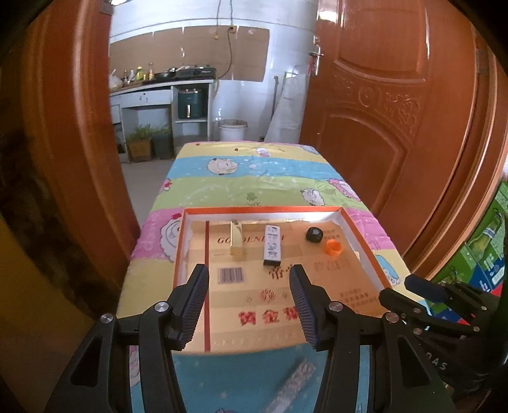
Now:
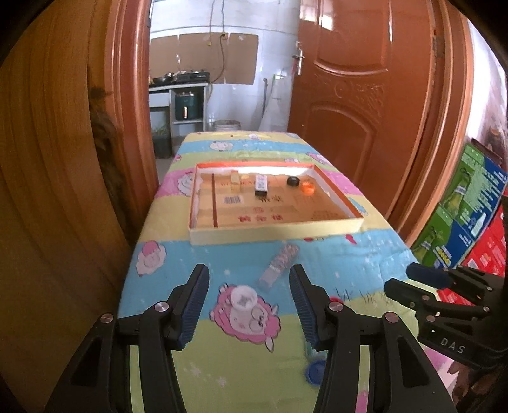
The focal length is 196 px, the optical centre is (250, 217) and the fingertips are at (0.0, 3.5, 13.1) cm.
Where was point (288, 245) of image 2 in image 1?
[304, 365]
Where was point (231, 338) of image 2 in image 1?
out of view
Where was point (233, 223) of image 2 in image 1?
[230, 330]
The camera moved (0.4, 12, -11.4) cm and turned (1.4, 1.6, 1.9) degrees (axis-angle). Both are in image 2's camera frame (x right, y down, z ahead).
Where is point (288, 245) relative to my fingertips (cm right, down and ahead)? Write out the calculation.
Match in image 1: (304, 365)
Lens distortion: too large to triangulate
Depth by eye ≈ 27.2 cm
Right of the camera ≈ 5.4 cm
Down from the camera ≈ 4.0 cm
Offset = (right, down, depth) - fingertips = (5.4, 4.0, 27.2) - (0.0, 3.5, 13.1) = (5.4, 0.5, 14.1) cm
Between the fingers? no
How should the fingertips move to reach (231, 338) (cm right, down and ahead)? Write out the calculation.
Match in image 1: out of view, so can't triangulate
Depth by eye ≈ 18.2 cm
Right of the camera ≈ -2.0 cm
Down from the camera ≈ 13.1 cm
Offset = (right, down, depth) - fingertips = (-2.0, 13.1, 18.2) - (0.0, 3.5, 13.1) = (-2.0, 9.6, 5.1) cm
Between the fingers? no
